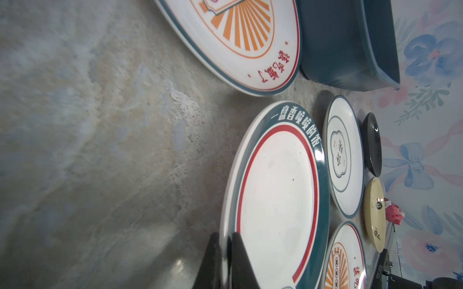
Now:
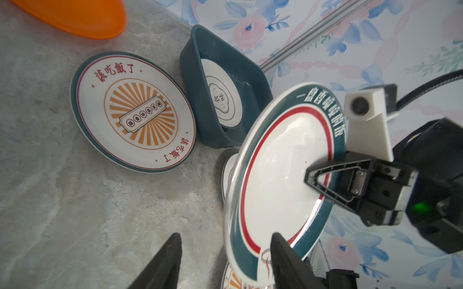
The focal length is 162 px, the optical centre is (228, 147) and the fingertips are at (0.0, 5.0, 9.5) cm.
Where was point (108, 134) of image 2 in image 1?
[182, 4]
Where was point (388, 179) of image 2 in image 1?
out of view
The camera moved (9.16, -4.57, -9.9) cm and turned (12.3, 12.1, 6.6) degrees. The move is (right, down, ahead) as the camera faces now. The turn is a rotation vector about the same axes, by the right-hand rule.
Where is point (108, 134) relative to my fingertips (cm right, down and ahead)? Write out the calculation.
In image 1: (182, 4)
Lens distortion: small
Corrected for the turn = (182, 4) rotated by (-12.3, -12.1, -6.6) degrees = (138, 55)
Parallax in y = 55 - 134 = -79 px
Pixels from centre = 55 - 147 = -92 px
Depth = (focal length * move down - pixels from centre * move ahead) / parallax = (162 * (-4.57) - (-92) * (-9.9)) / (-79) = (-740.34 - 910.8) / (-79) = -1651.14 / (-79) = 20.9 cm
Right of the camera = (x - centre x) * depth / focal length = (108 - 228) * 20.9 / 162 = -15.5 cm
Down from the camera = (y - centre y) * depth / focal length = (134 - 147) * 20.9 / 162 = -1.7 cm
Offset = (right, down, depth) - fingertips = (-15.5, -1.7, 20.9) - (0.0, 5.0, 9.5) = (-15.5, -6.7, 11.4) cm
Between the fingers? no
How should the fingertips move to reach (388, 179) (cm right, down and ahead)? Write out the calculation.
In image 1: out of view, so can't triangulate
Depth by eye ~ 18.0 cm
Right of the camera ~ 17.9 cm
Down from the camera ~ 3.4 cm
Offset = (right, down, depth) - fingertips = (17.9, 3.4, 18.0) - (0.0, 5.0, 9.5) = (17.9, -1.6, 8.5) cm
Between the fingers? no
